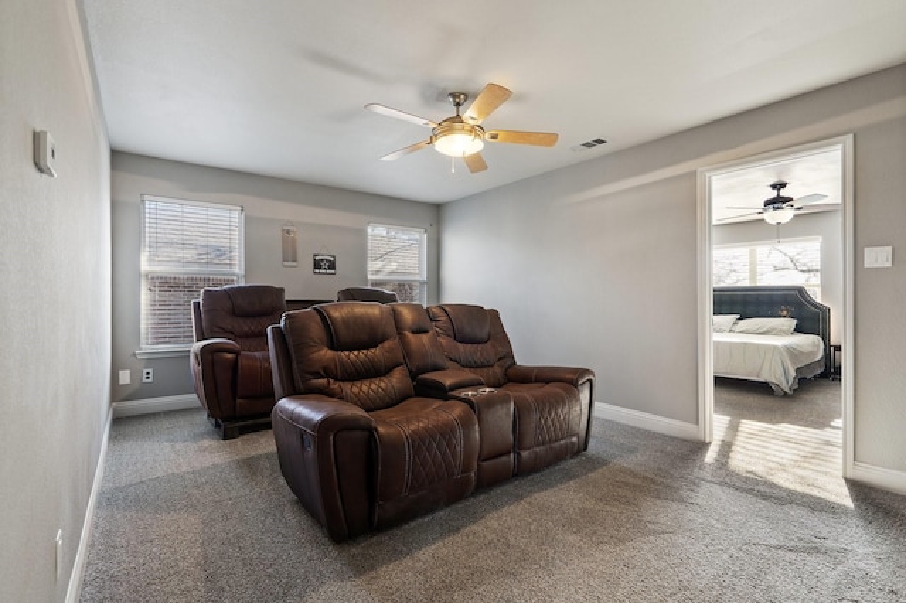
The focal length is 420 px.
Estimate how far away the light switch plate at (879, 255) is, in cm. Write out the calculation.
Edges: (863, 256), (892, 256)
Real size ≈ 17.9 cm
Apparent size = 892 - 863 = 29 px
Depth = focal length × real size / apparent size = 420 × 17.9 / 29 = 259.2 cm
